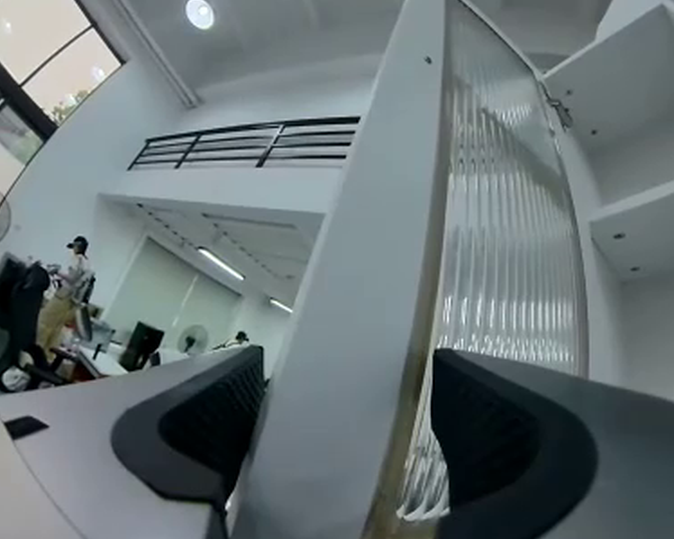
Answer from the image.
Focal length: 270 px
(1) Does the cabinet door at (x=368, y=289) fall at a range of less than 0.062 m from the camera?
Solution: nope
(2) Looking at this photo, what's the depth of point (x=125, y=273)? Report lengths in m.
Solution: about 4.41 m
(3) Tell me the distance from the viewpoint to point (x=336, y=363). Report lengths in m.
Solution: about 0.10 m
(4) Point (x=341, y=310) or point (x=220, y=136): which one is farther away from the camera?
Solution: point (x=220, y=136)
